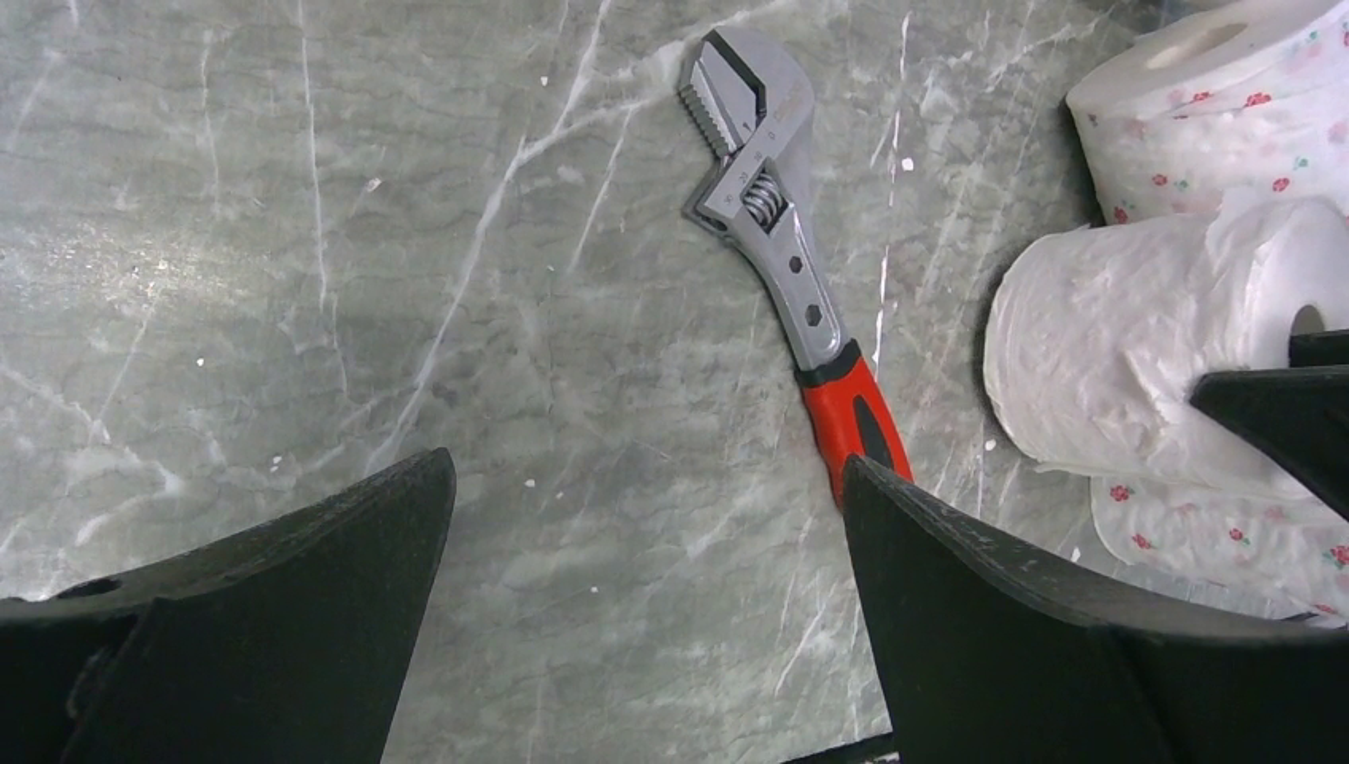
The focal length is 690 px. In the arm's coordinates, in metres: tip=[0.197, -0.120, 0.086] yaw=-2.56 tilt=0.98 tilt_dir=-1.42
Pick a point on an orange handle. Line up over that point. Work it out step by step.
Orange handle: pixel (845, 405)
Going straight down, the gripper lands at: (519, 433)
Offset right in the picture ≈ 0.124 m
Offset up in the picture ≈ 0.008 m
Picture right, in the arm's axes = (cos(yaw), sin(yaw)) = (cos(-2.56), sin(-2.56)) = (-0.836, -0.549)
Picture up, in the arm's axes = (-sin(yaw), cos(yaw)) = (0.549, -0.836)
Move = offset right · picture right + offset up · picture up = 0.124 · (-0.836, -0.549) + 0.008 · (0.549, -0.836) = (-0.099, -0.075) m
Goal = tip + move = (0.197, -0.120) + (-0.099, -0.075) = (0.098, -0.195) m
Distance to move = √((-0.099)² + (-0.075)²) = 0.124 m
Lined up before moving (within 0.02 m)? 0.124 ≥ 0.02, so no
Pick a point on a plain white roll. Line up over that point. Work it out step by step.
Plain white roll: pixel (1149, 303)
Going straight down, the gripper lands at: (519, 433)
Offset right in the picture ≈ 0.218 m
Offset up in the picture ≈ 0.049 m
Picture right, in the arm's axes = (cos(yaw), sin(yaw)) = (cos(-2.56), sin(-2.56)) = (-0.836, -0.549)
Picture up, in the arm's axes = (-sin(yaw), cos(yaw)) = (0.549, -0.836)
Move = offset right · picture right + offset up · picture up = 0.218 · (-0.836, -0.549) + 0.049 · (0.549, -0.836) = (-0.155, -0.161) m
Goal = tip + move = (0.197, -0.120) + (-0.155, -0.161) = (0.042, -0.281) m
Distance to move = √((-0.155)² + (-0.161)²) = 0.223 m
Lined up before moving (within 0.02 m)? 0.223 ≥ 0.02, so no
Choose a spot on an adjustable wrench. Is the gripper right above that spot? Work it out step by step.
Adjustable wrench: pixel (746, 94)
Going straight down, the gripper lands at: (519, 433)
Offset right in the picture ≈ 0.072 m
Offset up in the picture ≈ 0.115 m
Picture right, in the arm's axes = (cos(yaw), sin(yaw)) = (cos(-2.56), sin(-2.56)) = (-0.836, -0.549)
Picture up, in the arm's axes = (-sin(yaw), cos(yaw)) = (0.549, -0.836)
Move = offset right · picture right + offset up · picture up = 0.072 · (-0.836, -0.549) + 0.115 · (0.549, -0.836) = (0.003, -0.136) m
Goal = tip + move = (0.197, -0.120) + (0.003, -0.136) = (0.200, -0.256) m
Distance to move = √(0.003² + (-0.136)²) = 0.136 m
Lined up (within 0.02 m)? 0.136 ≥ 0.02, so no
